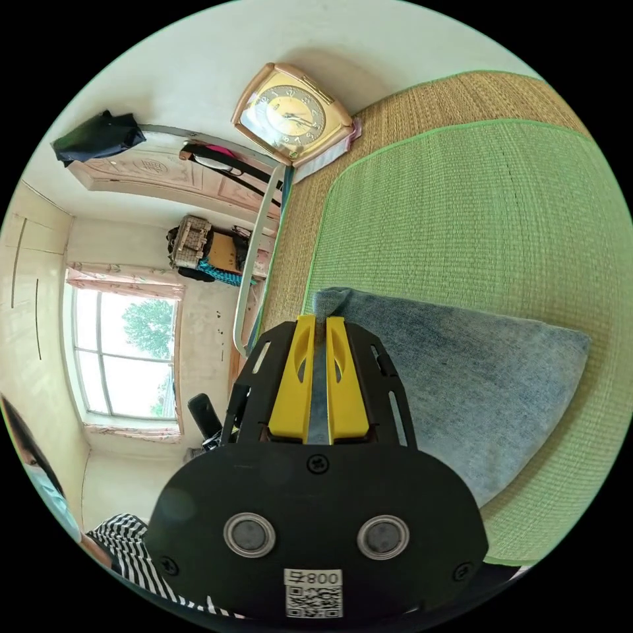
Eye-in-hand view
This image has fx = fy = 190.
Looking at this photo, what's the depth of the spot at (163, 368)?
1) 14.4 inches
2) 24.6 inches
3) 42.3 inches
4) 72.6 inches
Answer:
4
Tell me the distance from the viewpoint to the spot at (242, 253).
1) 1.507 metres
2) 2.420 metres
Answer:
1
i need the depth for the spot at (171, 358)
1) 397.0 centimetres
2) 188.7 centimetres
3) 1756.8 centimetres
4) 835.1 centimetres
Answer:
2
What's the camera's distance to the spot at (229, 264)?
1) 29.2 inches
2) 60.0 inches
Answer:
2
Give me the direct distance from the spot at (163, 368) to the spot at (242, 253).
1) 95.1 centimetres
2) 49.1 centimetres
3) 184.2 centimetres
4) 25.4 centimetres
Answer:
3
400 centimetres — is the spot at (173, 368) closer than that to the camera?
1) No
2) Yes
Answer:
2
